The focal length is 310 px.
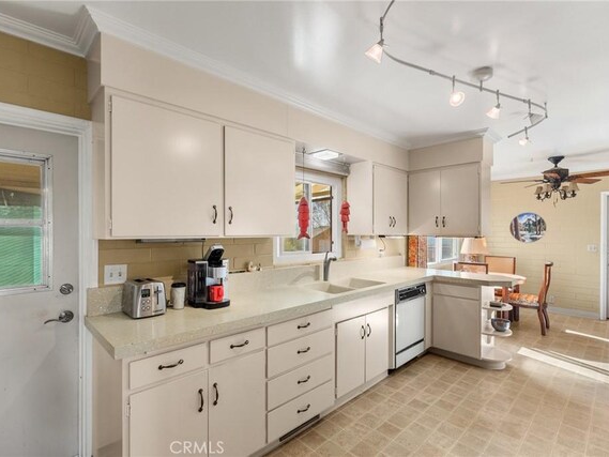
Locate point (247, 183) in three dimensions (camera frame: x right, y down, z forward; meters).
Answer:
(-0.41, -0.32, 2.22)

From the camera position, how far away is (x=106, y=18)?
1.59 metres

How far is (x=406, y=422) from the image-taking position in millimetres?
2335

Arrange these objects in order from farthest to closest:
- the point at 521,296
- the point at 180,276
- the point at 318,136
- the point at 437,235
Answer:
the point at 521,296
the point at 437,235
the point at 318,136
the point at 180,276

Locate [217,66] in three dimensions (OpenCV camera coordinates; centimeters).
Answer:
(-57, -106, 203)

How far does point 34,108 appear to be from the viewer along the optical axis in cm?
170

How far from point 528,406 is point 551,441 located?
1.47ft

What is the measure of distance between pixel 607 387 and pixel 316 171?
3.39 m

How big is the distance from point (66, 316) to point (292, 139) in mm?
1925

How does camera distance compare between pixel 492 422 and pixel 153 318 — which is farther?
pixel 492 422

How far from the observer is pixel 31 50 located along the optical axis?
1699 millimetres

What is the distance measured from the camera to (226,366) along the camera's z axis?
5.67ft

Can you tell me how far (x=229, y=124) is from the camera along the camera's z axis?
2.13 meters

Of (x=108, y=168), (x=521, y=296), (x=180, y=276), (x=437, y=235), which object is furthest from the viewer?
(x=521, y=296)

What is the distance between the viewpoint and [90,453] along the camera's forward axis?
185cm

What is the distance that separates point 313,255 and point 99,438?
2134 mm

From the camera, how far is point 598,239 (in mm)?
5019

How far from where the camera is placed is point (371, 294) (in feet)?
8.81

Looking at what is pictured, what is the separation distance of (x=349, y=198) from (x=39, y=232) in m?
2.70

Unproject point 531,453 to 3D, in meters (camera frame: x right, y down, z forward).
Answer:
(1.47, 1.46, 2.01)

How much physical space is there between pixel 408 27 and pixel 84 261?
7.44 feet

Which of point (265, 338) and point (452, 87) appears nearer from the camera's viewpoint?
point (265, 338)

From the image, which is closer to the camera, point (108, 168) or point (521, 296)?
point (108, 168)
